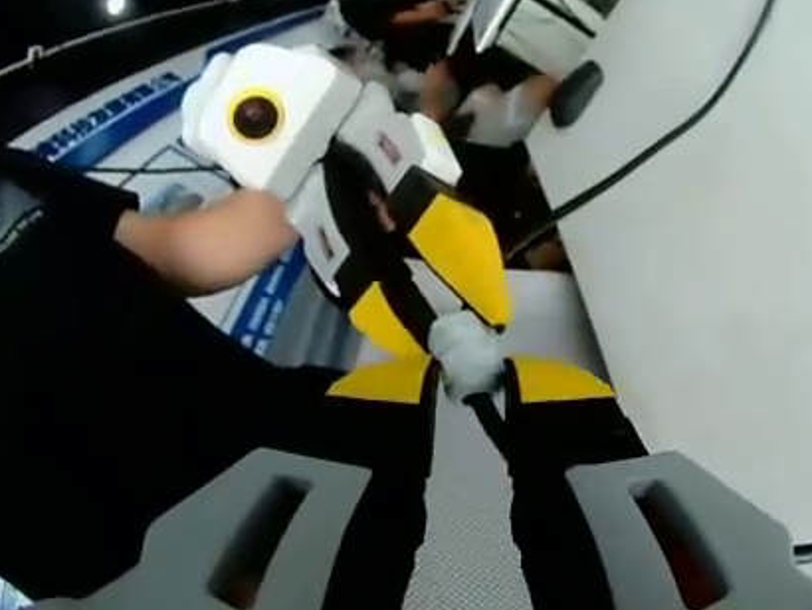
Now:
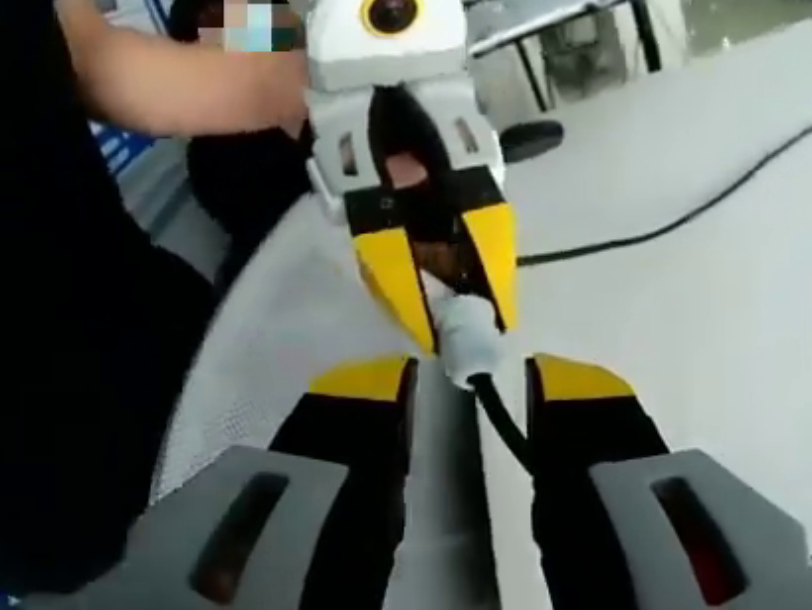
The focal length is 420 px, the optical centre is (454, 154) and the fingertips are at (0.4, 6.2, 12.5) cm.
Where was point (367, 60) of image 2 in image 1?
[284, 158]
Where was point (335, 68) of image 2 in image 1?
[274, 178]
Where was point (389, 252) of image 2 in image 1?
[373, 310]
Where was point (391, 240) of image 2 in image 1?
[372, 298]
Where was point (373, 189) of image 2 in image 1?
[347, 259]
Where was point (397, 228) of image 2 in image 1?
[372, 285]
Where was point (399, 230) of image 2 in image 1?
[374, 286]
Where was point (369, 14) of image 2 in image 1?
[241, 133]
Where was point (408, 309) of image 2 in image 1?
[403, 348]
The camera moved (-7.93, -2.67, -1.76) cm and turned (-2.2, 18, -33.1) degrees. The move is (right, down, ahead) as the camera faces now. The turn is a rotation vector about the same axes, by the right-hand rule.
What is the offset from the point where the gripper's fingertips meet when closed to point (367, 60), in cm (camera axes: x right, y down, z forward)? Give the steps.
Same point in image 1: (284, 158)
Lens distortion: small
With the camera's turn undone = (284, 158) rotated by (2.2, -18, 33.1) degrees = (146, -13)
Disparity in x = 146 − 367 = -221 px
Pixels from centre = 146 − 454 = -308 px
Depth = (focal length × move right − pixels from centre × move ahead) ÷ disparity = (420 × (-7.93) − (-308) × (-1.76)) ÷ (-221) = (-3330.6 − 542.08) ÷ (-221) = -3872.68 ÷ (-221) = 17.5 cm
Right of the camera ≈ -3.8 cm
Down from the camera ≈ -4.1 cm
Offset = (right, down, depth) − fingertips = (-3.8, -4.1, 17.5) − (0.4, 6.2, 12.5) = (-4.2, -10.3, 5.0) cm
Between the fingers? no
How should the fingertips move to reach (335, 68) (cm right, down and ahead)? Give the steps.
Same point in image 1: (274, 178)
Lens distortion: small
With the camera's turn undone = (274, 178) rotated by (2.2, -18, 33.1) degrees = (120, -1)
Disparity in x = 120 − 335 = -215 px
Pixels from centre = 120 − 454 = -334 px
Depth = (focal length × move right − pixels from centre × move ahead) ÷ disparity = (420 × (-7.93) − (-334) × (-1.76)) ÷ (-215) = (-3330.6 − 587.84) ÷ (-215) = -3918.44 ÷ (-215) = 18.2 cm
Right of the camera ≈ -5.4 cm
Down from the camera ≈ -3.9 cm
Offset = (right, down, depth) − fingertips = (-5.4, -3.9, 18.2) − (0.4, 6.2, 12.5) = (-5.8, -10.1, 5.7) cm
Between the fingers? no
